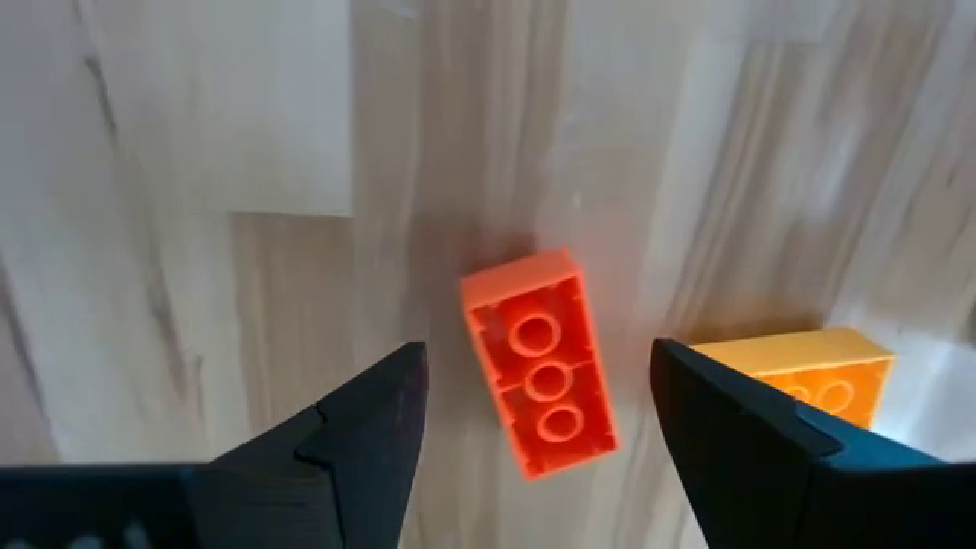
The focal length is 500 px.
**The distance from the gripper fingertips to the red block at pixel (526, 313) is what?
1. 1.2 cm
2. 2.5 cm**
2

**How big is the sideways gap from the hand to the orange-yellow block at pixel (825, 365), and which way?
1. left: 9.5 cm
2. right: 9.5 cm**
2

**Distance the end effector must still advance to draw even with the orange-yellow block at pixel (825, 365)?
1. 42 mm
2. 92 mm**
1

